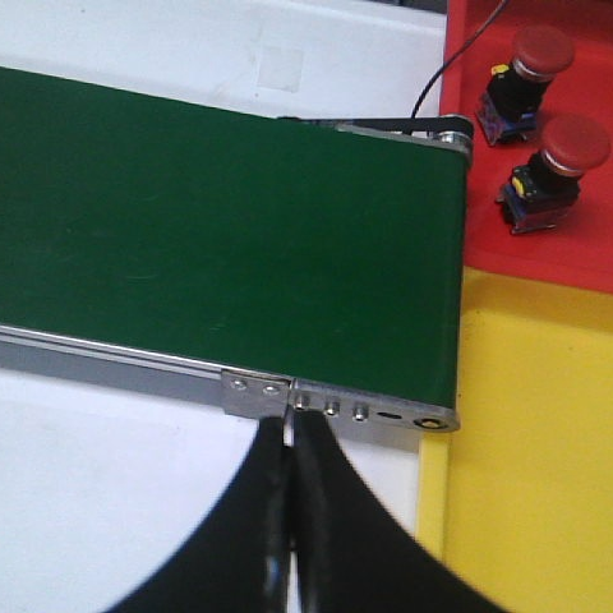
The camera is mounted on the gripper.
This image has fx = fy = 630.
Query: How close are the fingertips to the yellow tray near column 567, row 510, distance-wise? No need to be exact.
Result: 28 cm away.
Query: What's the horizontal offset of the red button near column 542, row 47 from the tool tip in this view? No need to be exact.
Result: I'd say 15 cm to the right.
Query: wrist cam: the red button near column 542, row 47 above or below the jaws' center line, how far
No need to be exact.
Result: Moving 7 cm up aligns it.
